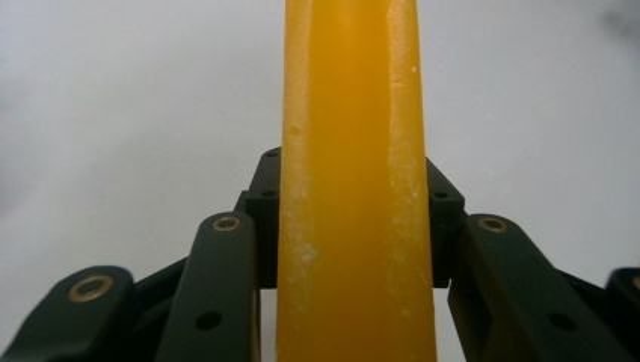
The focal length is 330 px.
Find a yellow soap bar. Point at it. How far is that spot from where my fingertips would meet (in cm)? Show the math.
Where the fingertips would meet: at (334, 166), depth: about 10.8 cm
Yellow soap bar: at (353, 258), depth: about 7.0 cm
Ahead = object depth - fingertip depth = 7.0 - 10.8 = -3.8 cm
Right of the fingertips: about 0.3 cm
Down from the fingertips: about 2.1 cm
Straight-line distance = sqrt(ahead^2 + right^2 + down^2) = sqrt((-3.8)^2 + 0.3^2 + 2.1^2) = 4.4 cm
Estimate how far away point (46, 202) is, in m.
0.165
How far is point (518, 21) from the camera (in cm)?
25.4
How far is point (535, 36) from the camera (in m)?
0.252
